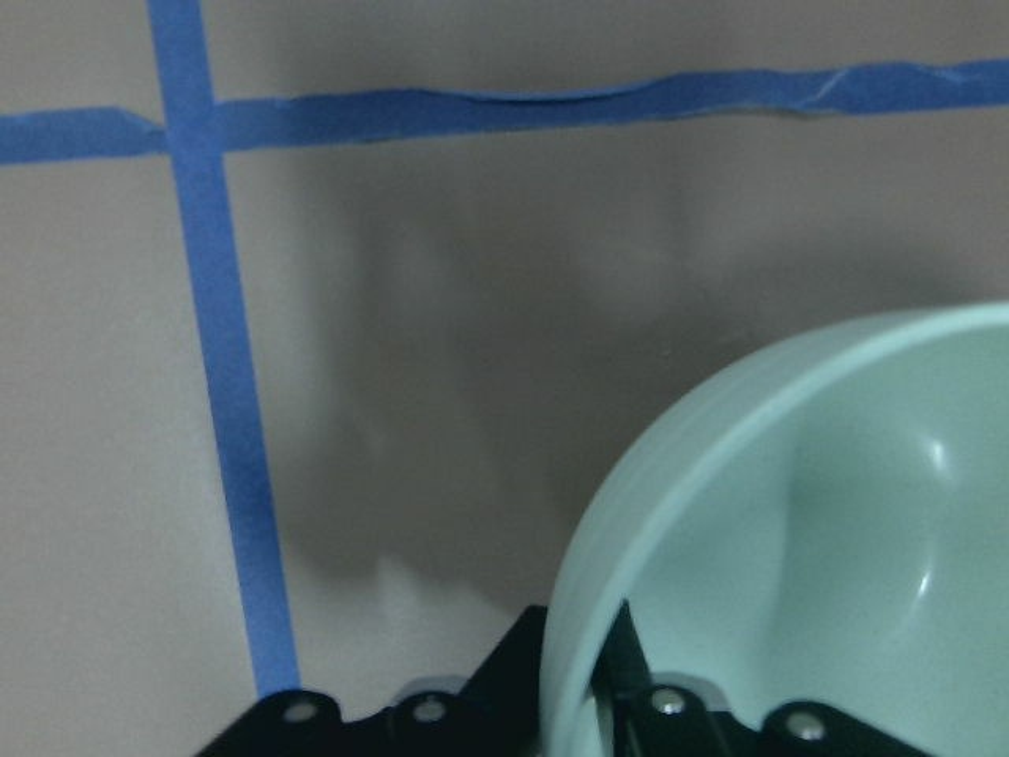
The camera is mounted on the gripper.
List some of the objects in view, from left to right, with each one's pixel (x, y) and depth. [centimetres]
1. blue tape: [48, 136], 14.7 cm
2. blue tape: [180, 49], 14.6 cm
3. blue tape: [889, 87], 16.1 cm

